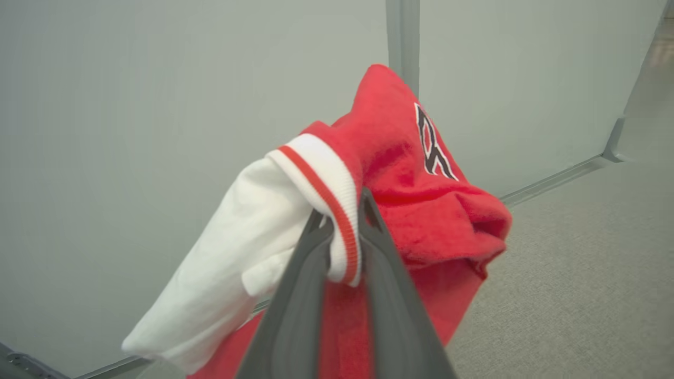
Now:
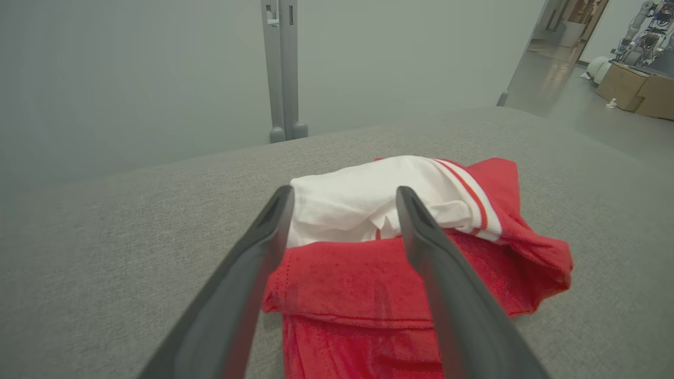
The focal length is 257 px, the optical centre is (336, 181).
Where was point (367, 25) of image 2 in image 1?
[480, 108]
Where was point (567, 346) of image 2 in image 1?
out of view
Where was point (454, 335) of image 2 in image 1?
on the gripper
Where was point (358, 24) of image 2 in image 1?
[473, 110]
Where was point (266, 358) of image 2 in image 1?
out of view
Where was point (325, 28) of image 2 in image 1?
[443, 121]
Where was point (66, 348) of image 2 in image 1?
out of view
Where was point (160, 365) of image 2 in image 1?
on the gripper
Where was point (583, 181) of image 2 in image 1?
out of view
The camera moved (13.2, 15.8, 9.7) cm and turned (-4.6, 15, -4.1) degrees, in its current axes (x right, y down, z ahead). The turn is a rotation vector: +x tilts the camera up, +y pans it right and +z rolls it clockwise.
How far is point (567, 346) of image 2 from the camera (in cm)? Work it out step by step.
In image 1: out of view, so can't triangulate
Depth by eye ≈ 16.3 cm
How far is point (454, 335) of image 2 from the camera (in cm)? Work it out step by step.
In image 1: it moves with the camera, so can't triangulate
Depth by eye ≈ 5.9 cm
